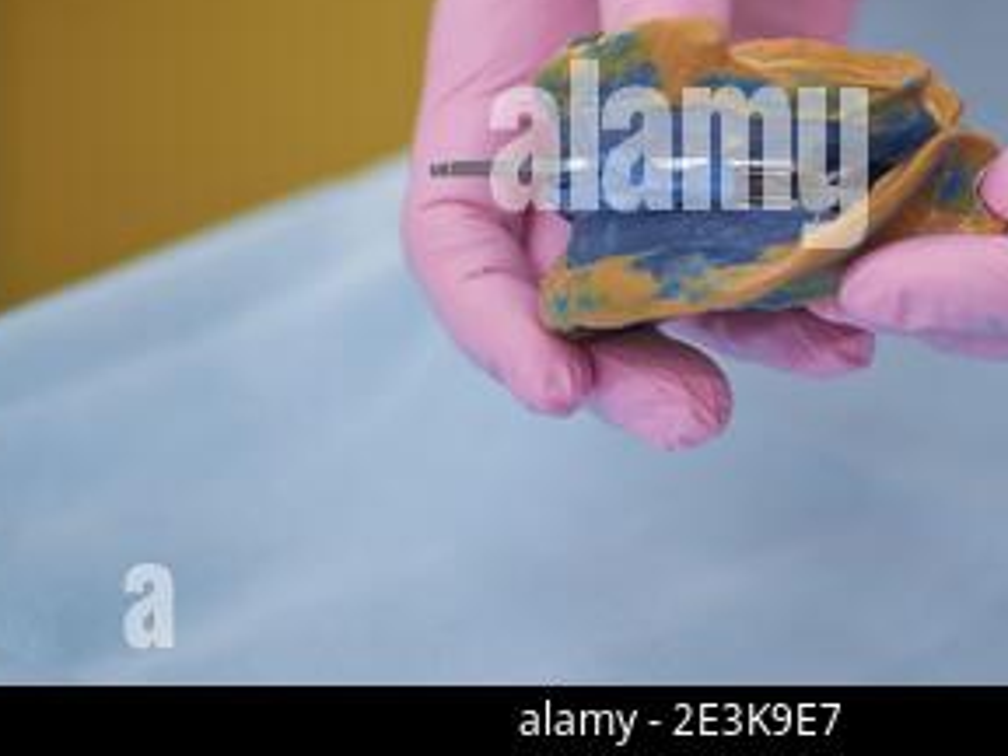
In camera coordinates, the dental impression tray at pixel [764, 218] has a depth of 43 cm.
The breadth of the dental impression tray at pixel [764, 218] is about 5 cm.
